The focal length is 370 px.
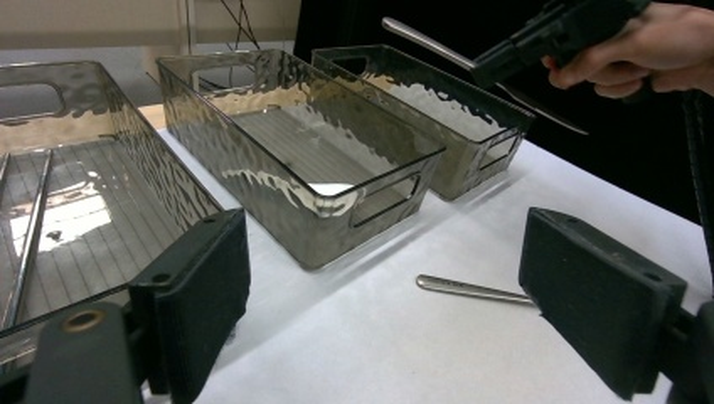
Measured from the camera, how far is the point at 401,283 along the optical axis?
0.297 metres

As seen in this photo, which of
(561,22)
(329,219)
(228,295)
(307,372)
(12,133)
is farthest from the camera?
(12,133)

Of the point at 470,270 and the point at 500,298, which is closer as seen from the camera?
the point at 500,298

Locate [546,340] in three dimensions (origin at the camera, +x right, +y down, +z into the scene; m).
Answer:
(0.146, 0.107, 0.281)

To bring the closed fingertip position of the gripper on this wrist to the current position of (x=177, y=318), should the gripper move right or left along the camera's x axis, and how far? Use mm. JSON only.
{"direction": "left", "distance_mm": 41}

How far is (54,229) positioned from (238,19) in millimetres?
1188

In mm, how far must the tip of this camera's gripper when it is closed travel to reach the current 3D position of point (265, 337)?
164

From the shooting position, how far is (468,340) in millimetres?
267

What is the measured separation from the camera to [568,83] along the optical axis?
0.317m

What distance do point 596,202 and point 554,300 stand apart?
1.553 ft

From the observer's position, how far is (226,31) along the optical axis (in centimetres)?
123.9

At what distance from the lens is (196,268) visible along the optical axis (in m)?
0.070

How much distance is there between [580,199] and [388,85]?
32.6cm

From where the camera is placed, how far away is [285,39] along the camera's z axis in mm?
1431

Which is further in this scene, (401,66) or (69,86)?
(401,66)

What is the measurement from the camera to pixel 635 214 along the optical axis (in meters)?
0.469

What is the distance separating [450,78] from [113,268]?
45.5 centimetres

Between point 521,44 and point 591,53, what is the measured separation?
54 mm

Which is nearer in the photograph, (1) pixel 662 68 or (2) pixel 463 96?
(1) pixel 662 68

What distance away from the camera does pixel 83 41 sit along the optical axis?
0.991 m

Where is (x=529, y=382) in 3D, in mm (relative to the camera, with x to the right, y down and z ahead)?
(118, 124, 249)

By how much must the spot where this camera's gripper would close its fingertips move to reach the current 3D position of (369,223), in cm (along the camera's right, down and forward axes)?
(0.1, 1.0, 19.2)

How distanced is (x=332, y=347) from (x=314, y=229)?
8.0 centimetres

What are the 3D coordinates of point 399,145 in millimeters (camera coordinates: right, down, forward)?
(43, -58, 371)

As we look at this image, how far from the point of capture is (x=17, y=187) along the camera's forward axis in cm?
29.1

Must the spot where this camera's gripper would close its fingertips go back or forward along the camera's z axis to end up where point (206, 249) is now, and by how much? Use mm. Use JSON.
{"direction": "back", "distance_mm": 37}

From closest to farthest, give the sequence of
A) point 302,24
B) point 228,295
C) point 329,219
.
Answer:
point 228,295, point 329,219, point 302,24
